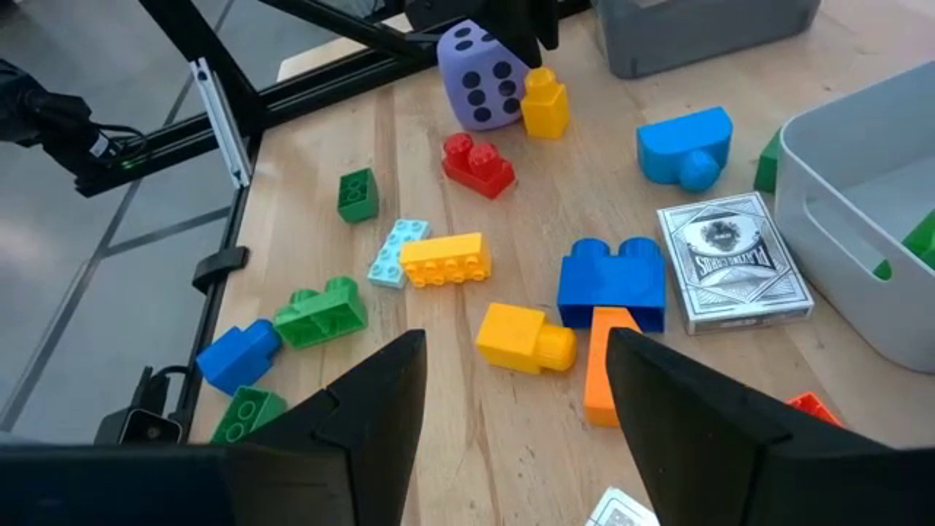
In the camera view, does sliding the small green plastic brick at pixel <319, 316> toward the blue plastic brick at pixel <605, 279> mean moving it right or left? Return JSON.
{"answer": "right"}

To keep a napkin apart from the small green plastic brick at pixel <319, 316>, which side of the photo, right or left, should it be placed on? Return JSON.
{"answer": "right"}

